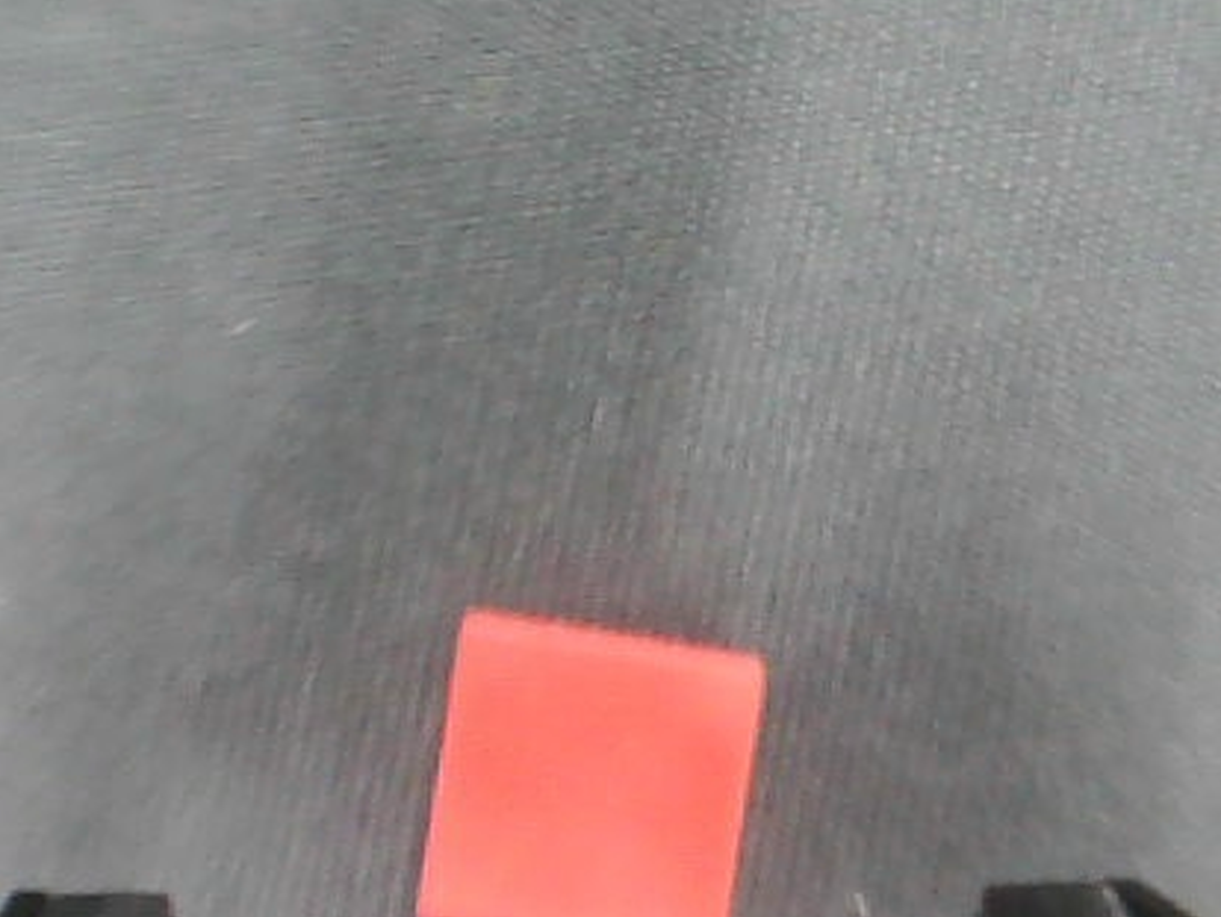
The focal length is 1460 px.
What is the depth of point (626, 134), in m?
0.20
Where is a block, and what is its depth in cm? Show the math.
Pixel: (591, 788)
Opposite edges: (438, 770), (744, 817)
Apparent size = √((744 - 438)² + (817 - 770)²) = 310 px
Physical size ≈ 3.4 cm
Distance from the camera = focal length × physical size / apparent size = 1460 × 3.4 / 310 = 16.0 cm
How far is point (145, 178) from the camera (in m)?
0.20
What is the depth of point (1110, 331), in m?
0.20
